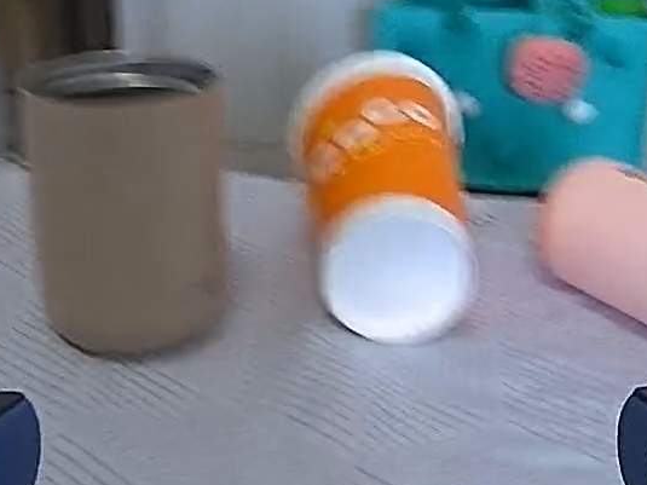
Prompt: One person says the tan tumbler @ (123, 134) is left of the orange cup @ (379, 130) in the camera view; another says right. Which word did the mistaken person use: left or right?
Options: right | left
Response: right

Prompt: Which way, right or left, should the view swing so the shot moves off the orange cup @ (379, 130) and onto the tan tumbler @ (123, 134)?
Options: left | right
Response: left

